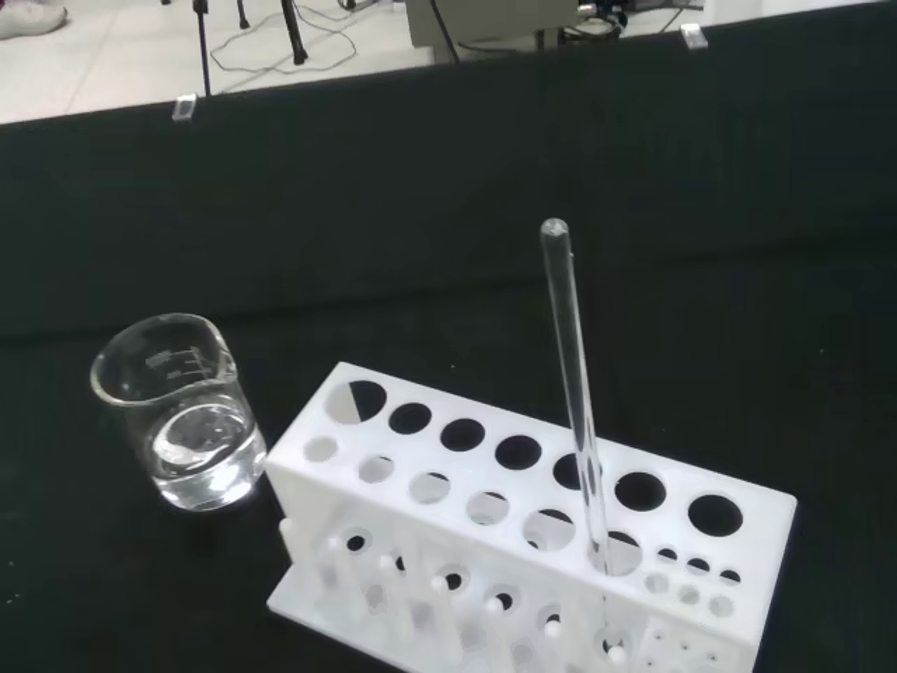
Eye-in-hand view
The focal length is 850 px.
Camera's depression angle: 44°
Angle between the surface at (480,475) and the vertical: 87°
